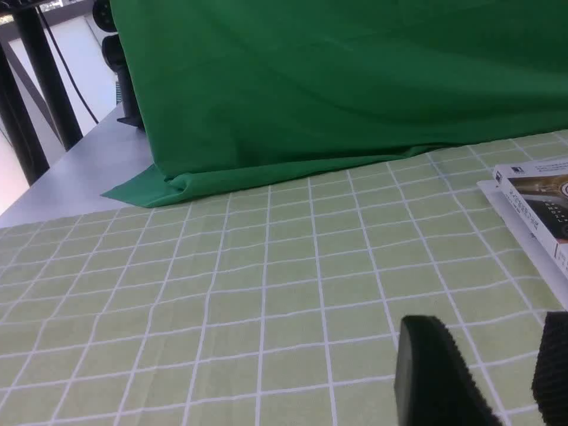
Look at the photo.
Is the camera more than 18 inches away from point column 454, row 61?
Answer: yes
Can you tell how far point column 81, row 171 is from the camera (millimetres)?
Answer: approximately 821 millimetres
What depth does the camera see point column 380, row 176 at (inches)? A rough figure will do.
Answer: approximately 23 inches
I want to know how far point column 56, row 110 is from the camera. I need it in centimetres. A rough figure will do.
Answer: approximately 106 centimetres
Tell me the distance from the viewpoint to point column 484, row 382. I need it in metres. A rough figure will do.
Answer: approximately 0.31 metres
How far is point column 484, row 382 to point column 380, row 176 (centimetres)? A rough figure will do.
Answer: approximately 31 centimetres
